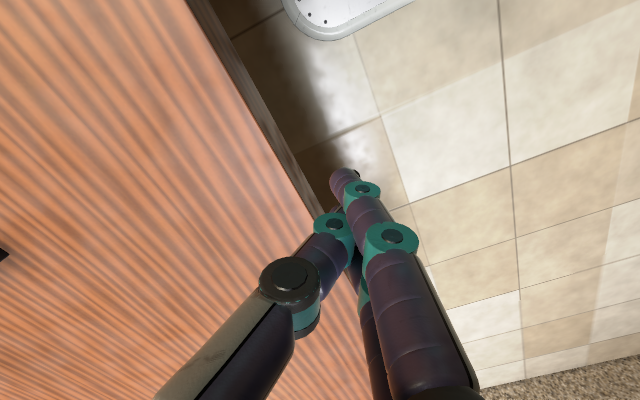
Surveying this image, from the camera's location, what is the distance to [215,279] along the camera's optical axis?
33.2 cm

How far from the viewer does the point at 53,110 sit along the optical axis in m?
0.220

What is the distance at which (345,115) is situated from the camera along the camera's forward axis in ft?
3.382

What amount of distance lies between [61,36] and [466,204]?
55.11 inches

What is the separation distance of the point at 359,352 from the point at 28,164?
47.0cm

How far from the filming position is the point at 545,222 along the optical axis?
4.414 ft

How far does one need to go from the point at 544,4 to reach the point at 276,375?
127.6 centimetres

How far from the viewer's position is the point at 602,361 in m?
2.120

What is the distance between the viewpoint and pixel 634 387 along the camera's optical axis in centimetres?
195.4

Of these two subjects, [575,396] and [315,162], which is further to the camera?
[575,396]

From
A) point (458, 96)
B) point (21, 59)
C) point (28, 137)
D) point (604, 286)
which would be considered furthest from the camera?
point (604, 286)

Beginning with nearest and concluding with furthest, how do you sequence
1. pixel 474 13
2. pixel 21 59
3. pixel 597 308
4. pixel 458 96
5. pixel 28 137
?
pixel 21 59
pixel 28 137
pixel 474 13
pixel 458 96
pixel 597 308

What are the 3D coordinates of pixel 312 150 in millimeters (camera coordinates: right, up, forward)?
(-31, 204, 1103)

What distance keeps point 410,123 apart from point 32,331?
112.9cm

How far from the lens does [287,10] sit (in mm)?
656

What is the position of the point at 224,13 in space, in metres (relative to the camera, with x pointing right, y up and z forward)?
(-0.303, 0.591, 0.849)

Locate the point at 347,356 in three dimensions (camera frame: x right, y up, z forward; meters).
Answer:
(0.045, -0.255, 0.437)

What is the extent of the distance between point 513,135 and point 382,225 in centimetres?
130.4

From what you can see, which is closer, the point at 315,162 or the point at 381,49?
the point at 381,49

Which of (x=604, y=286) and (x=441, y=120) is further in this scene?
(x=604, y=286)

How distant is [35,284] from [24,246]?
0.065 metres

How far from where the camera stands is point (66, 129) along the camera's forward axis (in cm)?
22.8

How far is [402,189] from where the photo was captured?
47.88 inches
